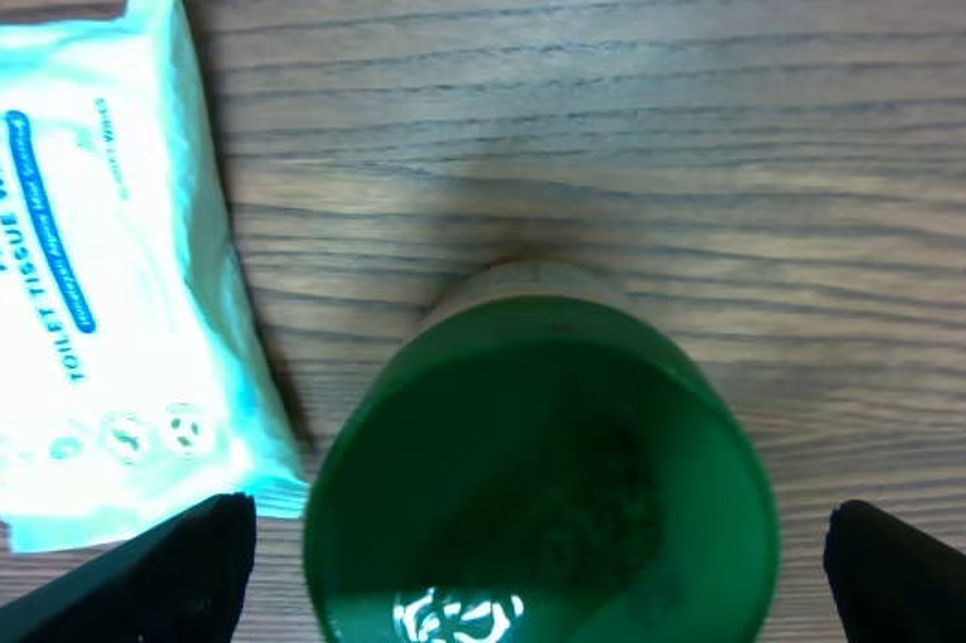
**If the photo were rotated 180 degrees, which side of the wipes pack at x=126, y=420 would the green-lidded jar at x=522, y=433 be on, left or right?**
Left.

**Looking at this photo, which side of the wipes pack at x=126, y=420 holds the green-lidded jar at x=522, y=433, right or left?**
Right.

**In a camera coordinate system whose z axis points into the scene, would the green-lidded jar at x=522, y=433 sit at a higher z than the wipes pack at x=126, y=420?**
No.

